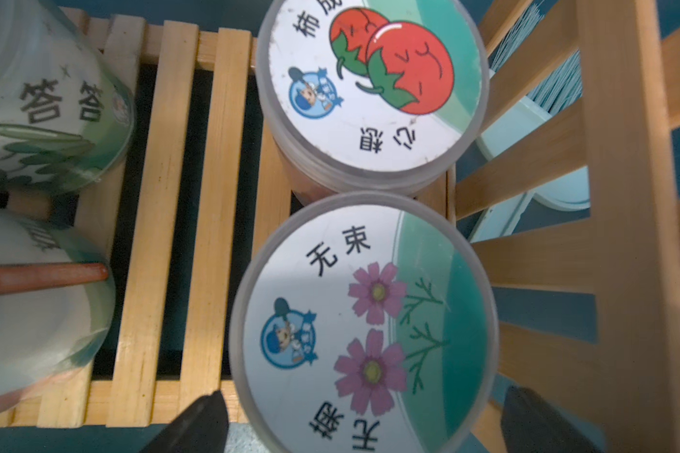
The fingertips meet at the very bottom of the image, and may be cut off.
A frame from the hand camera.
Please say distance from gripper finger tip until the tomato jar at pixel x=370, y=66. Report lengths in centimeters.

10.7

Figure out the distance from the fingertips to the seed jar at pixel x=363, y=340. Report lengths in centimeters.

2.0

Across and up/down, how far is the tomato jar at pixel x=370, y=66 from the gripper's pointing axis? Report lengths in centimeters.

0.2 right / 8.5 up

